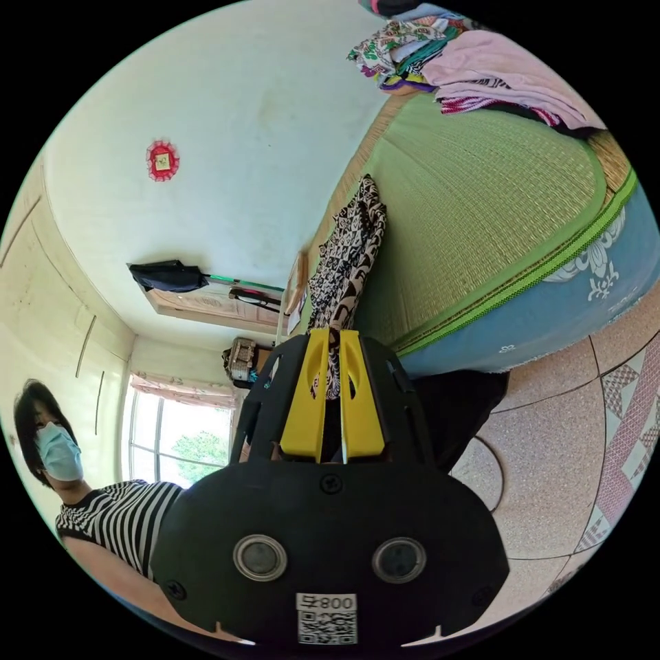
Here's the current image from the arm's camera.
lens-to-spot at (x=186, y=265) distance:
1.40 m.
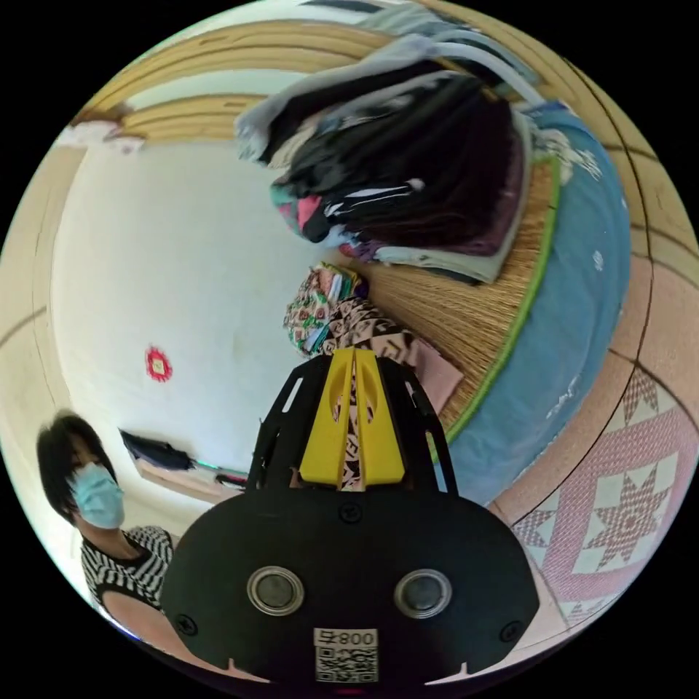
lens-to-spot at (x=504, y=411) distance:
0.20 m.
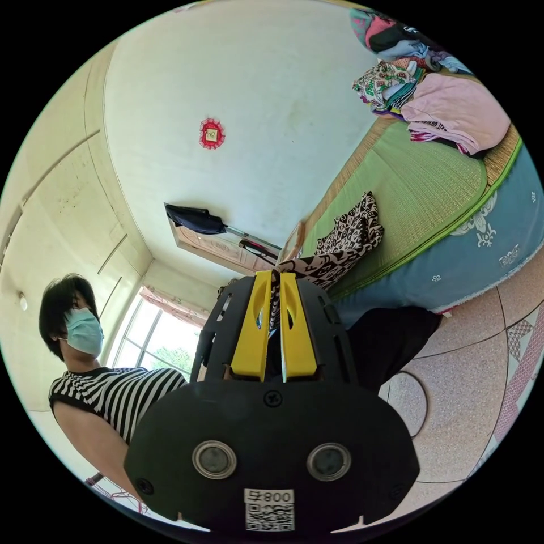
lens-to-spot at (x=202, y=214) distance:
1.73 m.
